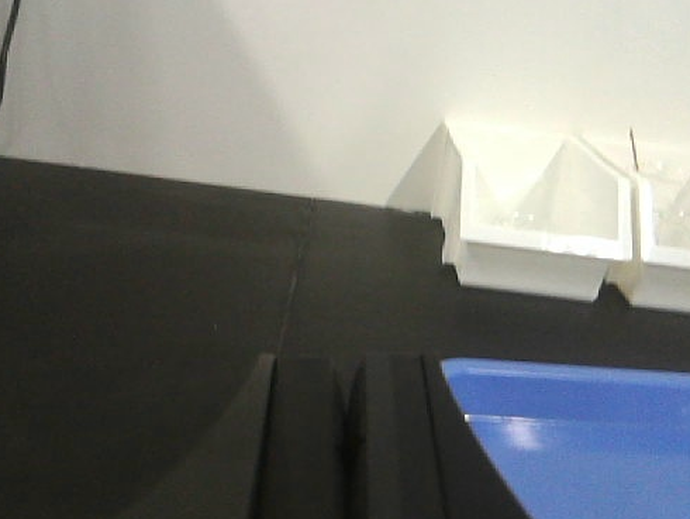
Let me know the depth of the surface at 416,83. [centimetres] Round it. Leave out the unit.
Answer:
77
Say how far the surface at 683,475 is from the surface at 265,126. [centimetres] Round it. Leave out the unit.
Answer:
55
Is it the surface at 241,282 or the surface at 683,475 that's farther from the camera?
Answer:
surface at 241,282
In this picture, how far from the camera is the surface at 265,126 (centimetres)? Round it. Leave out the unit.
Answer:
79
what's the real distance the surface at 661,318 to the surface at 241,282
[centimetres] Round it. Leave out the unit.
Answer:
37
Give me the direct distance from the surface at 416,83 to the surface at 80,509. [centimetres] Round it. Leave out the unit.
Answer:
57
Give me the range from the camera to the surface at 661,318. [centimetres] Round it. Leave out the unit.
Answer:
62
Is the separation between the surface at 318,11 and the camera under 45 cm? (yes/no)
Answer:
No
